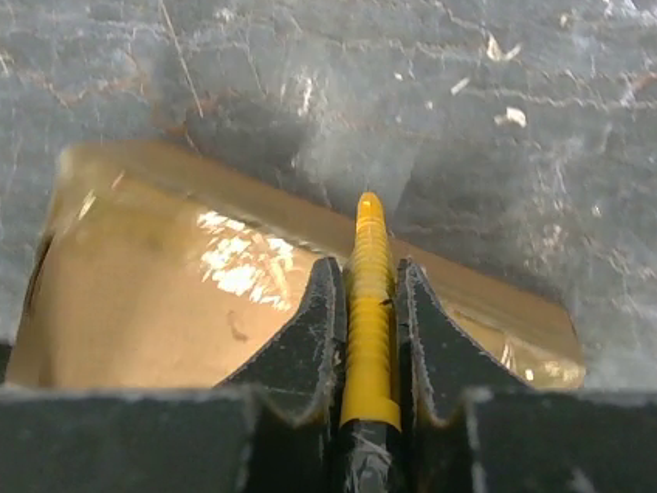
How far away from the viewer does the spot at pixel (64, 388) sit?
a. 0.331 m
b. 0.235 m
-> b
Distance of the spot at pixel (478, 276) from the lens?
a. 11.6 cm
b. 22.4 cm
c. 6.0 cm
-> b
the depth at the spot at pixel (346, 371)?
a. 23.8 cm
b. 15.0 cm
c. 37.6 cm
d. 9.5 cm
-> d
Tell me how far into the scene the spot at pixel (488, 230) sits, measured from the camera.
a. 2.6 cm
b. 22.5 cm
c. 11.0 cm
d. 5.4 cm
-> b
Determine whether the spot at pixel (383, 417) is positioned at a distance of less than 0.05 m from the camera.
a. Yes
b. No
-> b
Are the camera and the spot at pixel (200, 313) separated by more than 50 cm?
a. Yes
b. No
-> b
